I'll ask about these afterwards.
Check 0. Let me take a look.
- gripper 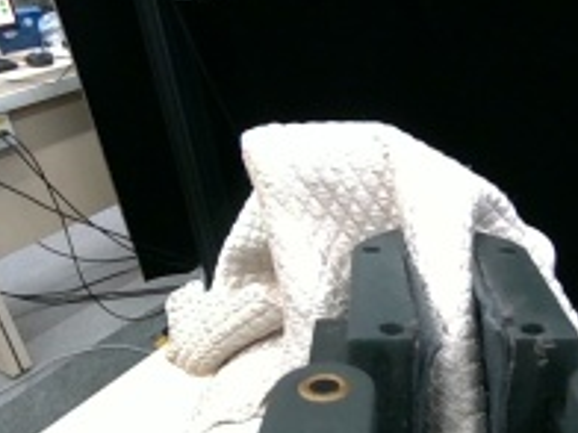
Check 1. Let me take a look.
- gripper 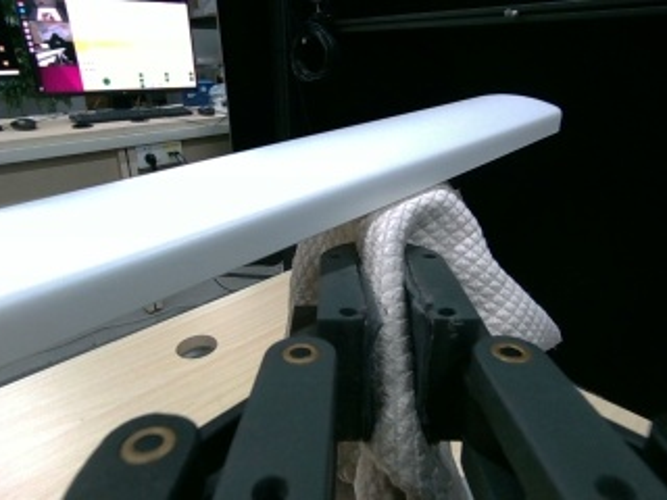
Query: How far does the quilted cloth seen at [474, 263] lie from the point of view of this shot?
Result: About 0.1 metres
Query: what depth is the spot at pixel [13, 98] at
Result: About 2.9 metres
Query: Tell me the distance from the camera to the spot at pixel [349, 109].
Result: About 1.4 metres
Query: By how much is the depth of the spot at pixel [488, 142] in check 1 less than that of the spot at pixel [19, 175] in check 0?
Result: 1.6 metres
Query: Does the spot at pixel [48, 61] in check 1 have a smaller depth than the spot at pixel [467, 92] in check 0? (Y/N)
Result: N
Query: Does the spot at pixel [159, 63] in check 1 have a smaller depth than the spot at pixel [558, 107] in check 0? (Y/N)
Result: N
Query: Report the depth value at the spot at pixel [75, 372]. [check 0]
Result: About 1.8 metres
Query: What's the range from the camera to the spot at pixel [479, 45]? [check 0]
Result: About 1.1 metres
